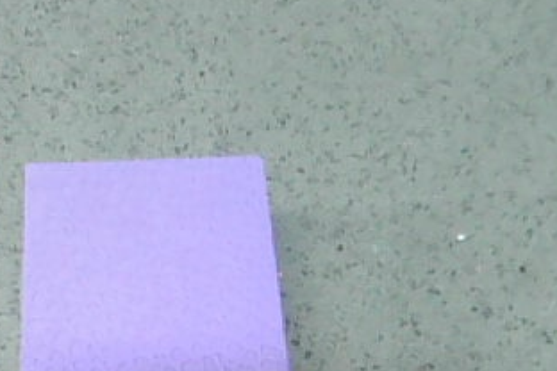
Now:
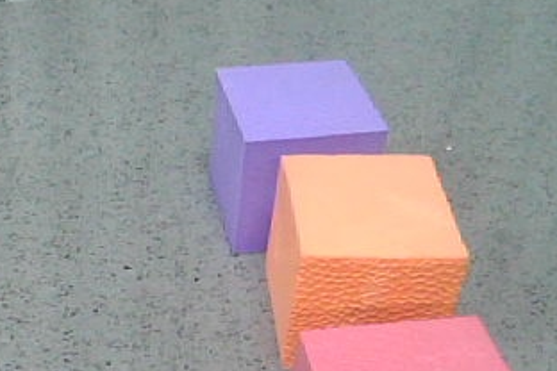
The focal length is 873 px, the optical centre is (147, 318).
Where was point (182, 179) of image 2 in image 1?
[11, 278]
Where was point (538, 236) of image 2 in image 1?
out of view
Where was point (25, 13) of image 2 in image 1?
out of view
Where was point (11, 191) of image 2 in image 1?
out of view
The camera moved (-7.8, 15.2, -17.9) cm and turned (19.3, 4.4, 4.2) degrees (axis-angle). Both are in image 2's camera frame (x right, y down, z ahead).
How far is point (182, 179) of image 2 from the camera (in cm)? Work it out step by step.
In image 1: (11, 278)
Lens distortion: small
With the camera's turn undone = (11, 278) rotated by (-19.3, -4.4, -4.2) degrees = (-58, 595)
Disparity in y = 595 - 179 = 416 px
Pixels from centre = 595 - 318 = 277 px
Depth = (focal length * move down - pixels from centre * move ahead) / disparity = (873 * 15.2 - 277 * (-17.9)) / 416 = (13269.6 - (-4958.3)) / 416 = 18227.9 / 416 = 43.8 cm
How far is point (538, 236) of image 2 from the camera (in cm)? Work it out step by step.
In image 1: out of view, so can't triangulate
Depth ~ 40.3 cm
